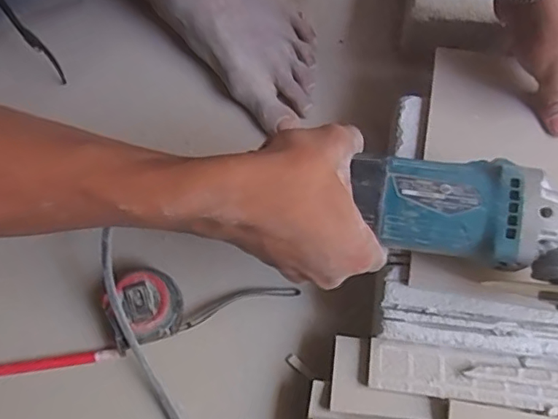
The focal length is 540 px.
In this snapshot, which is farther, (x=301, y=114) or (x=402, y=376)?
(x=301, y=114)

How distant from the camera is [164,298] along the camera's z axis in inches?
17.99

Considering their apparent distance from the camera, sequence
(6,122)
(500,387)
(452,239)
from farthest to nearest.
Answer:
(500,387)
(452,239)
(6,122)

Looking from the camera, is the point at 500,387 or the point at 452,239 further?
the point at 500,387

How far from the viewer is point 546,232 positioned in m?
0.32

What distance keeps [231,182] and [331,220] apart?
6.5 cm

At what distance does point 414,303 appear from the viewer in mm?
405

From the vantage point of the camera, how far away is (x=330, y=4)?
0.57m

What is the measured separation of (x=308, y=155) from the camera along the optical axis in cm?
31.5

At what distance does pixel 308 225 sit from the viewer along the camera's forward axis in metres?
0.32

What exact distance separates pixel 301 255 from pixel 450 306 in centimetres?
14.7

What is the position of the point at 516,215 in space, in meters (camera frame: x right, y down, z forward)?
(0.146, 0.004, 0.326)

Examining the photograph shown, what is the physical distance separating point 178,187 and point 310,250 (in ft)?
0.28

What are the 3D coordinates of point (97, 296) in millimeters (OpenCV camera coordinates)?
(-163, 79, 492)

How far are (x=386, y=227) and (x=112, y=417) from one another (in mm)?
292

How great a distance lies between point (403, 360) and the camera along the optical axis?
0.42 meters

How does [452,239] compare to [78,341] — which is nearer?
[452,239]

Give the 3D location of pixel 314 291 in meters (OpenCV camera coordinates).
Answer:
(0.032, 0.074, 0.484)

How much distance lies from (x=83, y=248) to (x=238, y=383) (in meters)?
0.19

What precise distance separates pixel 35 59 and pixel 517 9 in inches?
18.51

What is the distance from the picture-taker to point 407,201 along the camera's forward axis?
1.116ft

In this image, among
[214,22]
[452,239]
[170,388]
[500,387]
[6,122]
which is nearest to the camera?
[6,122]

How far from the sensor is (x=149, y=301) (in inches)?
17.93
